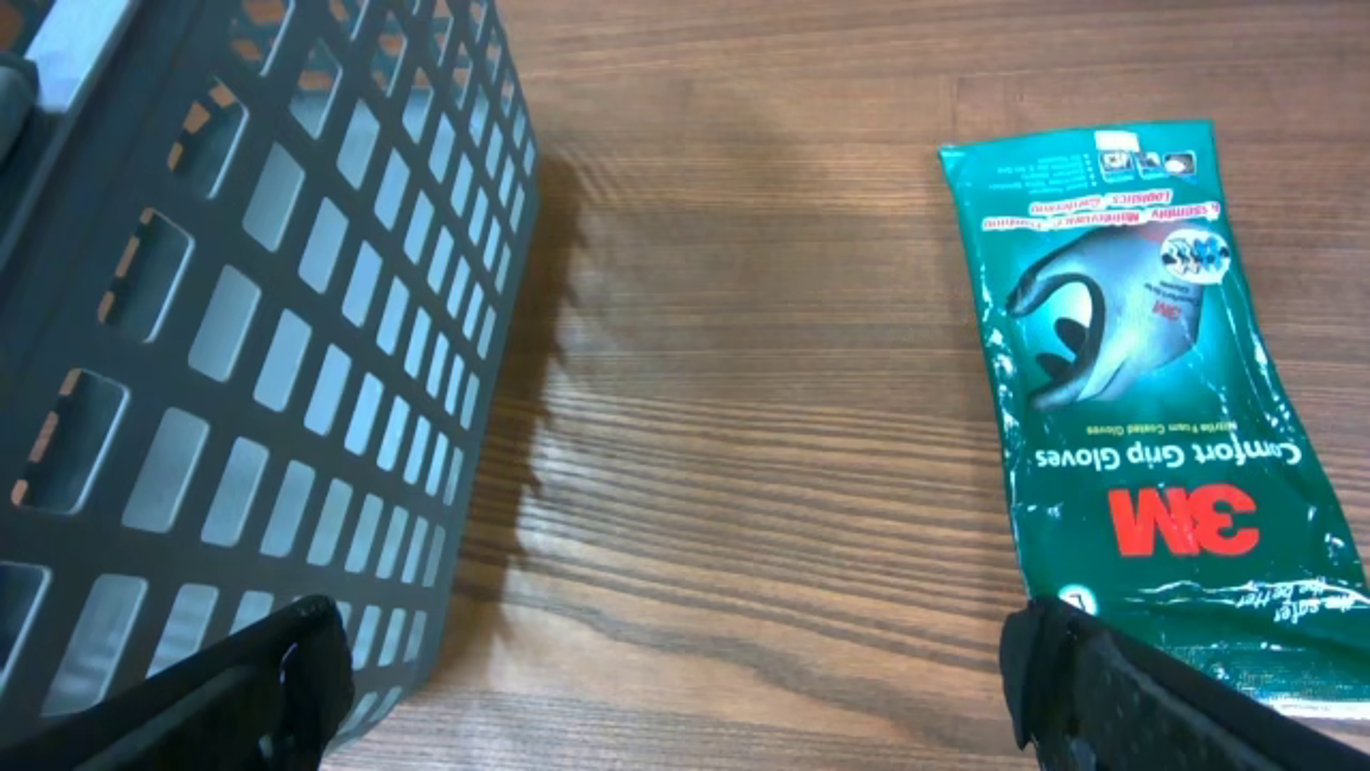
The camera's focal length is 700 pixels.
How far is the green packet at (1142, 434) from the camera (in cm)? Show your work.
Real size ≈ 13.3 cm
Endpoints: (1004, 461), (1292, 406)
Apparent size = √((1292 − 1004)² + (461 − 406)²) = 293 px
Depth = focal length × real size / apparent size = 700 × 13.3 / 293 = 31.8 cm
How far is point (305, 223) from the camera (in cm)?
19.3
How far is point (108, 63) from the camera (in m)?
0.130
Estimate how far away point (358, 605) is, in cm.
24.4
